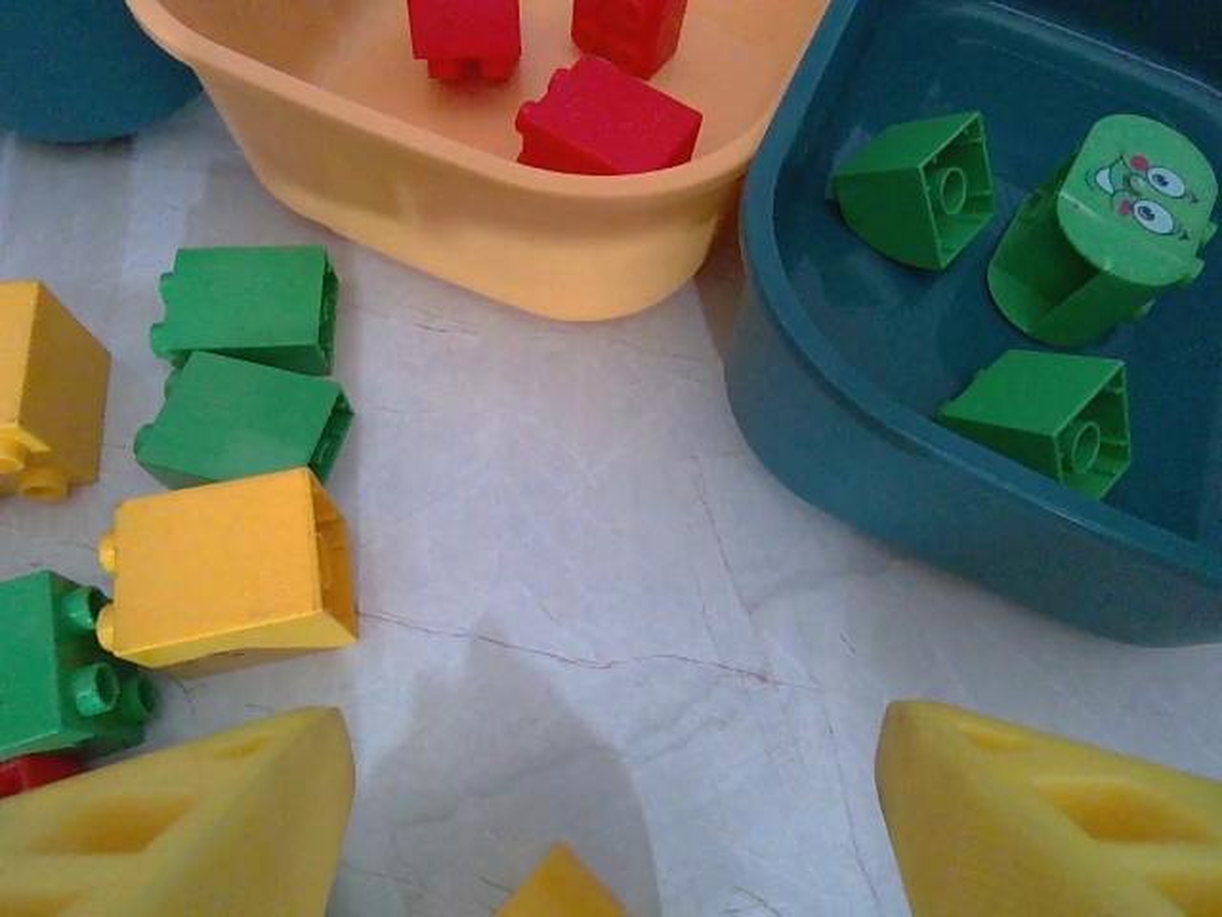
What's the range from the camera to the red lego at (600, 123)? Use a full sentence.
Answer: Relative to the camera, the red lego at (600, 123) sits at a depth of 19.8 cm.
Say the depth of the yellow lego at (52, 363). Use a full sentence.
Answer: Relative to the camera, the yellow lego at (52, 363) sits at a depth of 17.0 cm.
Does the small green plastic brick at (252, 304) fit in 10 cm of space side to side? (yes/no)
Answer: Yes.
distance the yellow lego at (52, 363) and the small green plastic brick at (252, 304)
Use a full sentence.
Answer: A straight line from the yellow lego at (52, 363) to the small green plastic brick at (252, 304) would be 4.5 cm long.
What's the depth of the orange-yellow container in this frame? Use a full sentence.
Answer: Measured from the camera, the orange-yellow container is 15.8 cm away.
